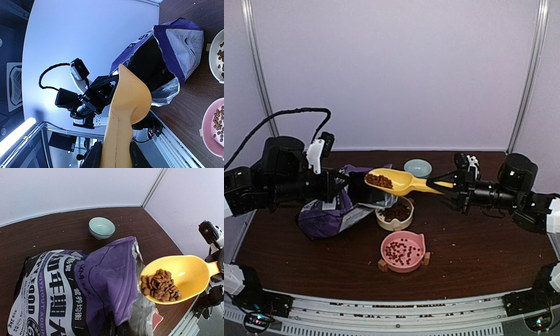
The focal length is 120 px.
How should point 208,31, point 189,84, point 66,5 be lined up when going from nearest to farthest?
1. point 208,31
2. point 189,84
3. point 66,5

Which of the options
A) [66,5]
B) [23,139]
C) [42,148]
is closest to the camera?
[23,139]

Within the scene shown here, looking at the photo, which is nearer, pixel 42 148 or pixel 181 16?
pixel 181 16

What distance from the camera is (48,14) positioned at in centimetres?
65.1

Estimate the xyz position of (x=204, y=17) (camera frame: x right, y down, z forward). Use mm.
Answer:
(307, -222, 275)

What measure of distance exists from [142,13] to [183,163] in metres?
0.867

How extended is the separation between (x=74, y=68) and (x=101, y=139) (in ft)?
2.284

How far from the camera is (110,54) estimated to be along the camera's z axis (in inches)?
29.04

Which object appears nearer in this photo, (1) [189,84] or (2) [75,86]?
(1) [189,84]

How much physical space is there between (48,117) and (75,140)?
0.308m

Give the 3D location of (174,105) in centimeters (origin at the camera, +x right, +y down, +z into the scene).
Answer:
(25.3, 9.1, 44.6)

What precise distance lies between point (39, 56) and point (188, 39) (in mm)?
836

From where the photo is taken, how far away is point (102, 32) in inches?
27.96

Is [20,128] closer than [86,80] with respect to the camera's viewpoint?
No

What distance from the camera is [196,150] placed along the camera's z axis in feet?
0.868

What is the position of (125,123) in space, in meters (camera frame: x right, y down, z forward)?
(0.010, 0.034, 0.097)

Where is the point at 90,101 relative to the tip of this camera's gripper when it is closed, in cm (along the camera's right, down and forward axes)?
(-5.7, -1.1, 19.0)

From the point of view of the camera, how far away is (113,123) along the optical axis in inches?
3.76

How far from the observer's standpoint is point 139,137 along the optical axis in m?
0.759

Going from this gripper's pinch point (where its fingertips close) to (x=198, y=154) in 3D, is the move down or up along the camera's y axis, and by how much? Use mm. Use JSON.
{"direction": "down", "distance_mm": 161}

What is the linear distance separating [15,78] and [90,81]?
93.92 inches

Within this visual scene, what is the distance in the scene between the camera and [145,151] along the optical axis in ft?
2.057

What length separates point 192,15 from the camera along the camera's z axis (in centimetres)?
34.1

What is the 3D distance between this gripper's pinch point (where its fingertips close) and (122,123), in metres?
0.022

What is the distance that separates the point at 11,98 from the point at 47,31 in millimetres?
1941

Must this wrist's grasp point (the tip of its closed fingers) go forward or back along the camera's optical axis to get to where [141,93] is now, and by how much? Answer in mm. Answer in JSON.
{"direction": "forward", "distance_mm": 34}

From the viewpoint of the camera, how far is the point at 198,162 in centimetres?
23.7
